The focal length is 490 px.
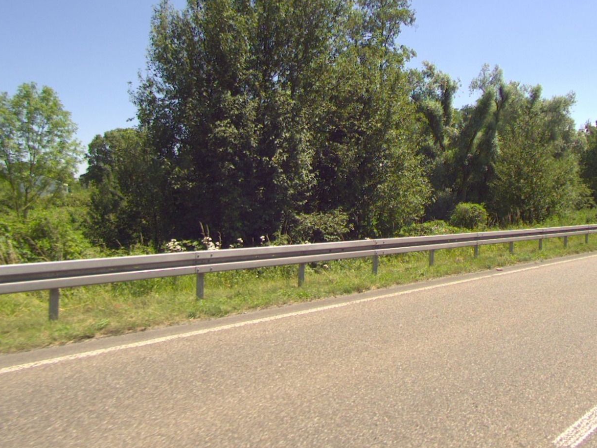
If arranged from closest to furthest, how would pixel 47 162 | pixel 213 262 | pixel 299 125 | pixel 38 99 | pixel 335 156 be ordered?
pixel 213 262, pixel 299 125, pixel 335 156, pixel 47 162, pixel 38 99

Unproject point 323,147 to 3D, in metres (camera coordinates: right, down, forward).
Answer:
(0.68, -2.04, 13.38)

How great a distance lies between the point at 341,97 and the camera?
12.9 meters

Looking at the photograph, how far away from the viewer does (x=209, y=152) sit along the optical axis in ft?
38.4

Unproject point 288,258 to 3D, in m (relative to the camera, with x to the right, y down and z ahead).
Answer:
(-0.17, 0.53, 7.96)

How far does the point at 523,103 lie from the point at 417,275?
169 ft

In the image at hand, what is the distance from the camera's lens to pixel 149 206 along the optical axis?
1393 centimetres

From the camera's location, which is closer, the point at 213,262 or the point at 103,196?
the point at 213,262

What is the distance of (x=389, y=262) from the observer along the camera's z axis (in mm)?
12293

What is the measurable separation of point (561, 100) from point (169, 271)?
54526 millimetres

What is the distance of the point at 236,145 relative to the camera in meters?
11.4

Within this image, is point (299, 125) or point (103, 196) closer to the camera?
point (299, 125)

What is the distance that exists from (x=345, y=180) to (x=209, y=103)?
13.6 feet

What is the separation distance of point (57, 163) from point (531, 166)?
28.4m

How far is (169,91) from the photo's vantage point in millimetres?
12015

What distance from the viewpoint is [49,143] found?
102 feet

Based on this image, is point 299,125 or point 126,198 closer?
point 299,125

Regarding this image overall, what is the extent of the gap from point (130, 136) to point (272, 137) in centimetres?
590

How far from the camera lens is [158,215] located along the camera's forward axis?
12281 millimetres

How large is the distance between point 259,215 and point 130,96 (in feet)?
16.4

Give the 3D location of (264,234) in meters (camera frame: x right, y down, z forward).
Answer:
(-0.72, 0.21, 10.17)

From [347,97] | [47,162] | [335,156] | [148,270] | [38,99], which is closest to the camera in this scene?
[148,270]

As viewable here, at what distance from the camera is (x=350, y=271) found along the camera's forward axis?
979cm
